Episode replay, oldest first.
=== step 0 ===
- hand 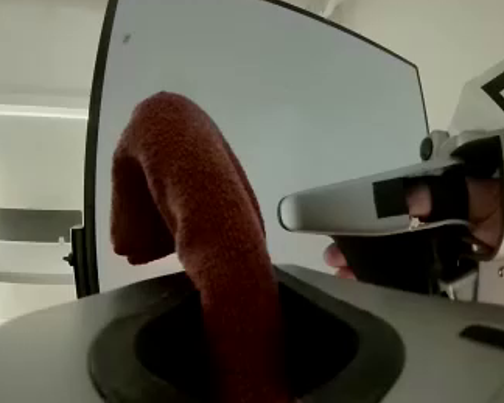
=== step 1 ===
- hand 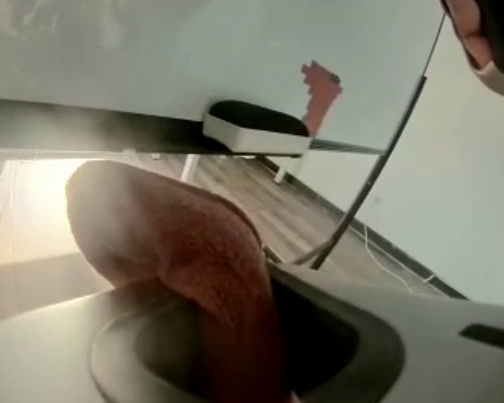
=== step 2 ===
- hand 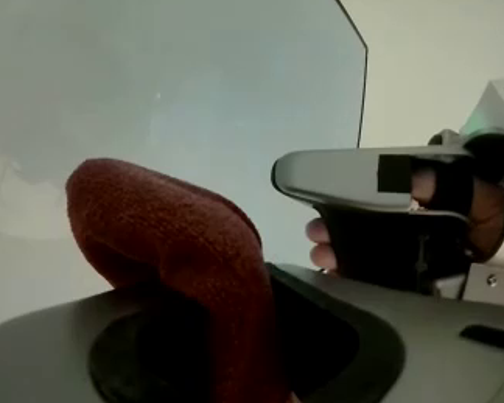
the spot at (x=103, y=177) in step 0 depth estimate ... 36.5 cm
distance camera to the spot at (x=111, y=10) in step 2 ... 17.2 cm
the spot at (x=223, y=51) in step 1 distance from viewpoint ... 17.0 cm
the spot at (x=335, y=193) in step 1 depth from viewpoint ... 228.5 cm
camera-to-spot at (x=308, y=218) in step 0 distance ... 14.8 cm
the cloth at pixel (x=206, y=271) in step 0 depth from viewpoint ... 8.1 cm
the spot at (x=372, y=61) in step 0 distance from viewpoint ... 69.3 cm
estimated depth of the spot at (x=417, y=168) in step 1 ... 188.9 cm
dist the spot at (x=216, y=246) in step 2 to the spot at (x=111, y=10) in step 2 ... 27.2 cm
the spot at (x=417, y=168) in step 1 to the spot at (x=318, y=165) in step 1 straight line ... 93.4 cm
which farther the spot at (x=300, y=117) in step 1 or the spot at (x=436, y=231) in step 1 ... the spot at (x=436, y=231) in step 1
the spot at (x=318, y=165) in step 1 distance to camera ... 230.3 cm
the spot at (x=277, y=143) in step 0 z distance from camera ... 51.8 cm
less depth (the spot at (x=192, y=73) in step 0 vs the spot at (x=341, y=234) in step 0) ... the spot at (x=341, y=234) in step 0
